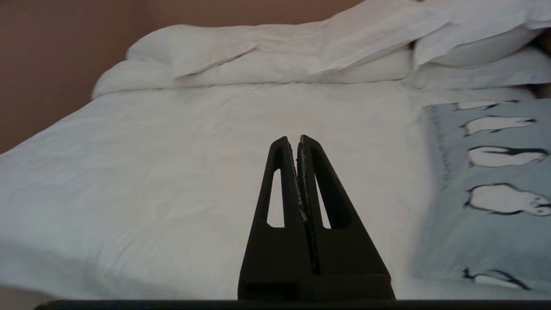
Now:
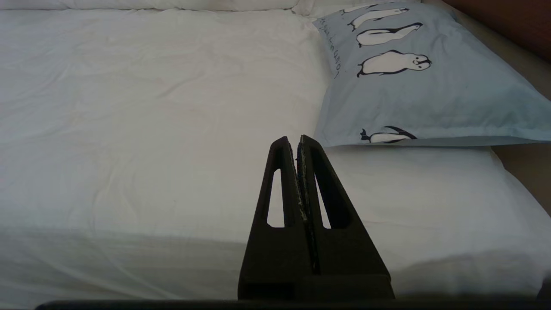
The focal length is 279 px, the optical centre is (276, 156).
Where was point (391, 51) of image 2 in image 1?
[505, 184]
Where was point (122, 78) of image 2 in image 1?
[250, 161]
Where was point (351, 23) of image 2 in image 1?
[464, 126]
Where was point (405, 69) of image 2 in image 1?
[521, 211]
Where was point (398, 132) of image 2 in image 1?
[508, 279]
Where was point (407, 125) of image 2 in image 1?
[520, 273]
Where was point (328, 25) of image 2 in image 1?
[439, 117]
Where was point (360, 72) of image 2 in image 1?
[468, 203]
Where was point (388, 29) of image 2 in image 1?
[506, 148]
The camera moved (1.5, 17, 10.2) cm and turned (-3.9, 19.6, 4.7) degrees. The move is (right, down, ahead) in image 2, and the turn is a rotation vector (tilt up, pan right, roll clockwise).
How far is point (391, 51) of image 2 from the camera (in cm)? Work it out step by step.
Same point in image 1: (505, 184)
Lens distortion: small
Corrected for the turn = (505, 184) rotated by (3.9, -19.6, -4.7) degrees = (377, 150)
Shift in y = 150 − 51 = 99 px
Pixels from centre = 150 − 156 = -6 px
Depth = (focal length × move down − pixels from centre × move ahead) ÷ shift = (279 × 17 − (-6) × 10.2) ÷ 99 = (4743 − (-61.2)) ÷ 99 = 4804.2 ÷ 99 = 48.5 cm
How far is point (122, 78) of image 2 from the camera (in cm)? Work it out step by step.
Same point in image 1: (250, 161)
Lens distortion: small
Corrected for the turn = (250, 161) rotated by (3.9, -19.6, -4.7) degrees = (146, 148)
Shift in y = 148 − 78 = 70 px
Pixels from centre = 148 − 156 = -8 px
Depth = (focal length × move down − pixels from centre × move ahead) ÷ shift = (279 × 17 − (-8) × 10.2) ÷ 70 = (4743 − (-81.6)) ÷ 70 = 4824.6 ÷ 70 = 68.9 cm
